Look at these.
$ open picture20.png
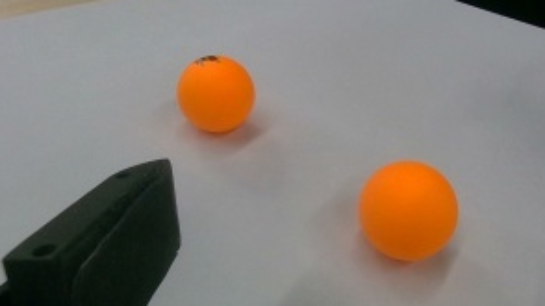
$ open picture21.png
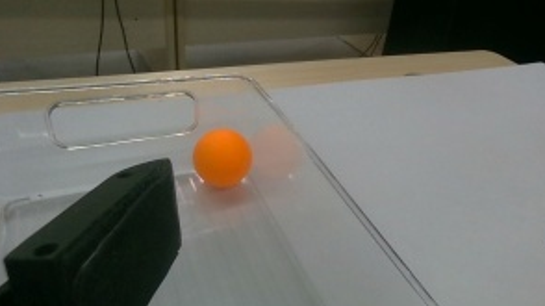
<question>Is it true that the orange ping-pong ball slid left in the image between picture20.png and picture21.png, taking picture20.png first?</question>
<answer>yes</answer>
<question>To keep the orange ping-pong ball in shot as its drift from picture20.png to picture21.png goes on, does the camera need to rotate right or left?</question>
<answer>left</answer>
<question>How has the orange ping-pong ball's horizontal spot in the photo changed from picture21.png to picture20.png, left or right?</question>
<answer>right</answer>
